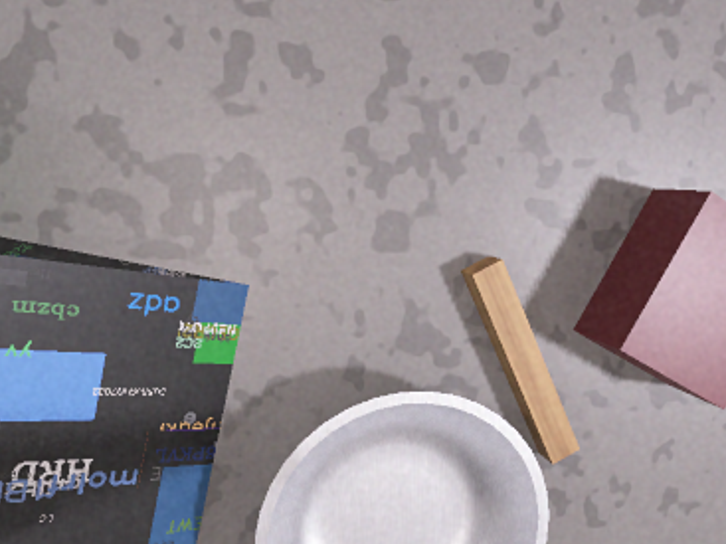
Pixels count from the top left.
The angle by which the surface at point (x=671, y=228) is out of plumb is 0°.
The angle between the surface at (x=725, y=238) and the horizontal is 0°.
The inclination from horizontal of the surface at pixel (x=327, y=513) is 3°.
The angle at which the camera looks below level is 75°.
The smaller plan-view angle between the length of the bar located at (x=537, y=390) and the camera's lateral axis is 65°.
